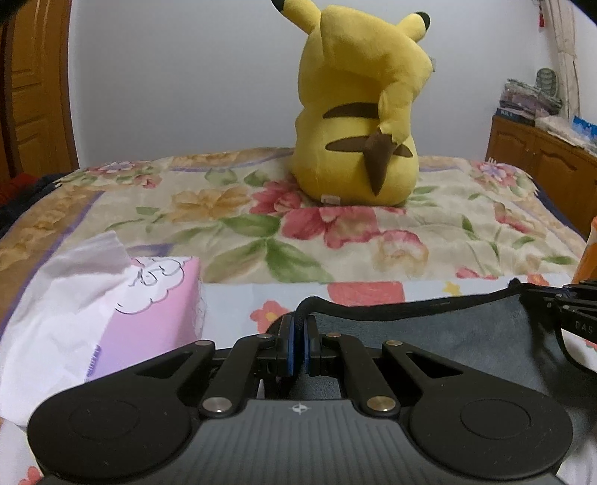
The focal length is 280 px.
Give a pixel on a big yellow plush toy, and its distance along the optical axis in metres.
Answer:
(358, 111), 0.390 metres

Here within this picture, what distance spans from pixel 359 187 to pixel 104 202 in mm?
449

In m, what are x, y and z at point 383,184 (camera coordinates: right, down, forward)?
(0.131, -0.117, 0.417)

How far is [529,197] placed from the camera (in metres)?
0.619

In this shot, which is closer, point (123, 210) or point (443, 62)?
point (123, 210)

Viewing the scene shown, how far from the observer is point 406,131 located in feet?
1.226

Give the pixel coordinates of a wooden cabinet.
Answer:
(540, 160)

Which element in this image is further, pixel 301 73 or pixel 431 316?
pixel 301 73

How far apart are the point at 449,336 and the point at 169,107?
1.480 metres

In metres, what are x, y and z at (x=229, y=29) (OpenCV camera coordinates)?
(-0.341, -1.093, 0.954)

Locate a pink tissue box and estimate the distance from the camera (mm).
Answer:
[127,300], 143 mm

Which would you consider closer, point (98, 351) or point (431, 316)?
point (98, 351)

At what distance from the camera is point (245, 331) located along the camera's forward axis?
212 millimetres

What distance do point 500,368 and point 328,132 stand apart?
395mm

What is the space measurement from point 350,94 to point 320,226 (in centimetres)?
22.3

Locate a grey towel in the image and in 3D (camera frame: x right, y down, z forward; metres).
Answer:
(428, 328), at (0.106, 0.059, 0.209)

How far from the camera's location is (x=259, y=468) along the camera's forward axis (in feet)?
0.130

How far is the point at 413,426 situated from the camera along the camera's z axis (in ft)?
0.161

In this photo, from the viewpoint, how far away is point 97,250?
143 mm

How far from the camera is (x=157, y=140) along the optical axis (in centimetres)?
123.0

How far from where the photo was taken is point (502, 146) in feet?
4.223
